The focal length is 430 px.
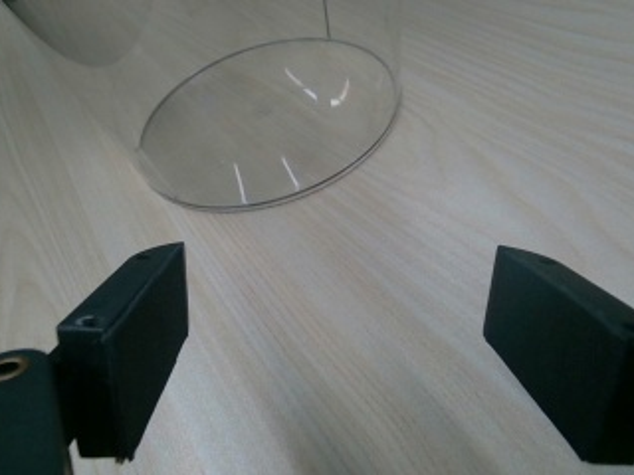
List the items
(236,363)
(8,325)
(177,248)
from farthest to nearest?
1. (8,325)
2. (236,363)
3. (177,248)

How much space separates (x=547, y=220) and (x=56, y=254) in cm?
20.4

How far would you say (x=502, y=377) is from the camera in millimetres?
125

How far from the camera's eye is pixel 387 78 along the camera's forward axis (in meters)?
0.219

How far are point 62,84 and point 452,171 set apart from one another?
0.280 metres

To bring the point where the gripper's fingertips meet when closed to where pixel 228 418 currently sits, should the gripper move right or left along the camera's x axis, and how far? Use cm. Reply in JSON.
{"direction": "left", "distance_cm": 3.0}

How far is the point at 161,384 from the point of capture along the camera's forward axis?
0.080 metres

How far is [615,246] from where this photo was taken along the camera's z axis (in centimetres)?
14.4

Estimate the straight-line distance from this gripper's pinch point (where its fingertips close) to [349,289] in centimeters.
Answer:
4.2

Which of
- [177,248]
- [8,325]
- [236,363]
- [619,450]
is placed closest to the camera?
[619,450]

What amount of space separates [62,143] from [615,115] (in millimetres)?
281

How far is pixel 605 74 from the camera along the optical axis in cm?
19.6

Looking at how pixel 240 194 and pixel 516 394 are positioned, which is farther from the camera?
pixel 240 194

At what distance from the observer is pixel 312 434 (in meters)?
0.124

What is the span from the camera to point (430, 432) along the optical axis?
11.9 cm

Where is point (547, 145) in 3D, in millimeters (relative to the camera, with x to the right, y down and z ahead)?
(92, -37, 176)

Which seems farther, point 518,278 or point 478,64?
point 478,64

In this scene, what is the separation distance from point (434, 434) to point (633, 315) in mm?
67

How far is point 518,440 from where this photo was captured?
0.115 metres

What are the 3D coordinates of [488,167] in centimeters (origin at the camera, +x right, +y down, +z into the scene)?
(6.8, -2.8, 17.5)

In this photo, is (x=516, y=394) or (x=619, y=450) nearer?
(x=619, y=450)

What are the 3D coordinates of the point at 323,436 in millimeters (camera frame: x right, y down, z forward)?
(2, 57, 123)

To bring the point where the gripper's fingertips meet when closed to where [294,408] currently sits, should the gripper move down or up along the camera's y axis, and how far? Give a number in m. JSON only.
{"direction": "down", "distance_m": 0.045}

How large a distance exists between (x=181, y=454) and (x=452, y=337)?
0.090 metres

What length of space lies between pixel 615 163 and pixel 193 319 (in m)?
0.166

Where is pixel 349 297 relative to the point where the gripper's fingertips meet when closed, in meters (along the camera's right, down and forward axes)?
(0.008, 0.014, 0.037)

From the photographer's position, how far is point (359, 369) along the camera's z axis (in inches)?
5.27
